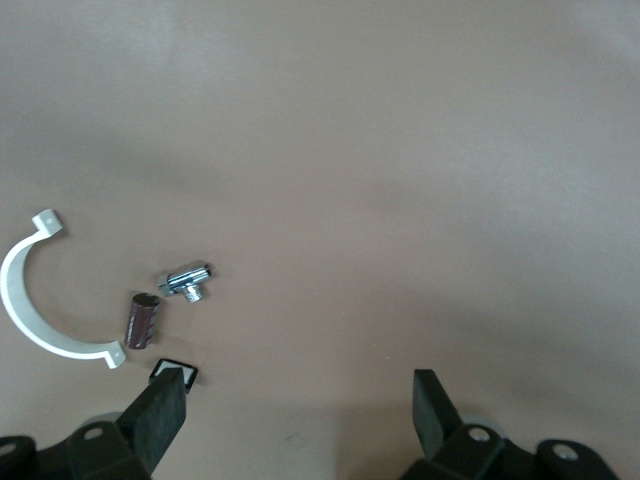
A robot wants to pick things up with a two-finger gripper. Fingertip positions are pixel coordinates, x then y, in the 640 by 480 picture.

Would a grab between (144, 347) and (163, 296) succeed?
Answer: Yes

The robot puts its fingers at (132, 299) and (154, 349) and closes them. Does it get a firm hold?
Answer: No

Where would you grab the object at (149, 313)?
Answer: [[124, 313], [164, 324]]

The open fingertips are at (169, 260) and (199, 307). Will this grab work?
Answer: Yes

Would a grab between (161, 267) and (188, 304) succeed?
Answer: Yes

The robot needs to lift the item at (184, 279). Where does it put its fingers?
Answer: [[179, 260], [198, 304]]

